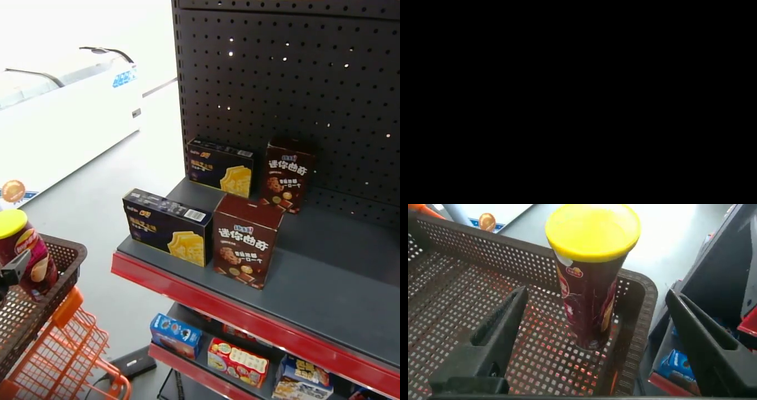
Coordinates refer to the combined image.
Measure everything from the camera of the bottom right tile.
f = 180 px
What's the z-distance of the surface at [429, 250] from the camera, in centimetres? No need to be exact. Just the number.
42
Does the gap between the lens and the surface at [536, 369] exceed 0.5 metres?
Nope
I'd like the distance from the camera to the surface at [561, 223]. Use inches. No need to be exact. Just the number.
6
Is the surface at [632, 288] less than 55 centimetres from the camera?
Yep
